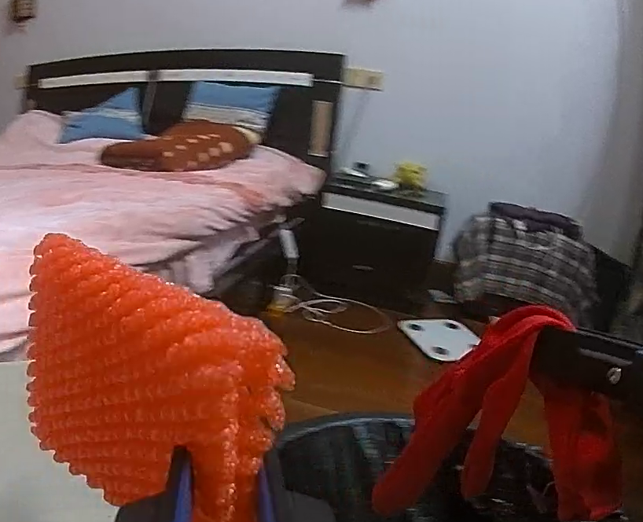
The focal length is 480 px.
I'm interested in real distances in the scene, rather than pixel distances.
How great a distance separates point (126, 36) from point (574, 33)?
232.1 cm

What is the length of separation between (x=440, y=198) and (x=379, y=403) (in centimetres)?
102.3

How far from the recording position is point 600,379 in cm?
14.1

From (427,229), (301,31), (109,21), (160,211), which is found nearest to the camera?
(160,211)

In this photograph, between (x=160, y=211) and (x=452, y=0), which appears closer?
(x=160, y=211)

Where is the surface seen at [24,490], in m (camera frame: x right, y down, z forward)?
(-0.216, 0.166, 0.278)

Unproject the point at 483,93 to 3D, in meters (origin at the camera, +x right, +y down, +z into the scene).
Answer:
(0.762, -0.780, 2.056)

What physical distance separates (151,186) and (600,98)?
1988 millimetres

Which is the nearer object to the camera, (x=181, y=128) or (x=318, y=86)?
(x=181, y=128)

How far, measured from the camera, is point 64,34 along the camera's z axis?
2.477 m

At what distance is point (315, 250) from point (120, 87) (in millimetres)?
1451

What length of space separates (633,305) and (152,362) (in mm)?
2125

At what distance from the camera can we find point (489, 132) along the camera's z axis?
209.0 cm

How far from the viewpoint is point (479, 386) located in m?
0.190

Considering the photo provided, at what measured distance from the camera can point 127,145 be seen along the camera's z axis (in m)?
1.693

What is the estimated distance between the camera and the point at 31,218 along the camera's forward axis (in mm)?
894

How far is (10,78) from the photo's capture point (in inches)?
104.21

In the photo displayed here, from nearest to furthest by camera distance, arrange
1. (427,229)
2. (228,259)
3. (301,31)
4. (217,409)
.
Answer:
(217,409)
(228,259)
(427,229)
(301,31)

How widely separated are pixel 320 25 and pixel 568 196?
138.5 cm

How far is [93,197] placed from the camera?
45.60 inches

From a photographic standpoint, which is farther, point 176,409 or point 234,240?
point 234,240

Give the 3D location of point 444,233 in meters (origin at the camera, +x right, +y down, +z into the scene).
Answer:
(0.582, -0.139, 2.239)

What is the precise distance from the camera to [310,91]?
7.188 ft
